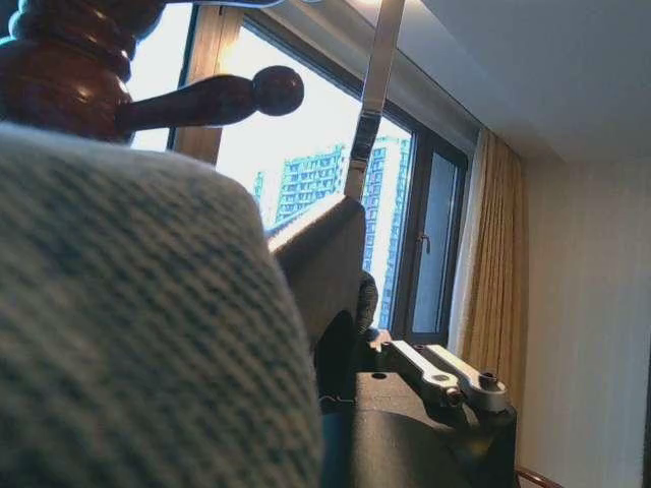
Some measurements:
What's the distance from my viewpoint to point x=175, y=72? Round it. Don't use digits.
=> One hundred thirty-one centimetres
Which is closest to the camera between point x=322, y=59 and point x=549, y=215?
=> Point x=322, y=59
Give the depth of point x=97, y=40 relative to the camera. Round it. Don't use digits.
=> Twenty-three centimetres
Tell me how far into the scene point x=398, y=295 sits, measured from the camera. Round it. Don't use digits.
=> Two hundred nineteen centimetres
Does point x=135, y=121 fall at a range of less than 10 centimetres from the camera?
=> No
I'd like to know the distance between point x=322, y=59 and point x=97, y=40. Round it. Don't use digits.
=> One hundred sixty-five centimetres
Point x=537, y=320 — depth? Round it. Don't use digits.
=> Two hundred forty-one centimetres
